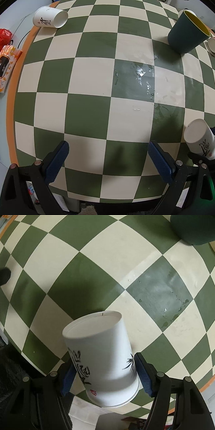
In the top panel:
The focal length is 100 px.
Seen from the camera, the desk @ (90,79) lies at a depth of 17.0 cm.
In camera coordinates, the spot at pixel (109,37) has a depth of 17.4 cm.
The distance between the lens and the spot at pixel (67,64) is 17.3 cm.
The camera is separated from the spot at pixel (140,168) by 16.0 cm.
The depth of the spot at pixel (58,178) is 16.1 cm.
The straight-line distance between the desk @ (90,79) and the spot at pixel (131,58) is 8.5 cm.
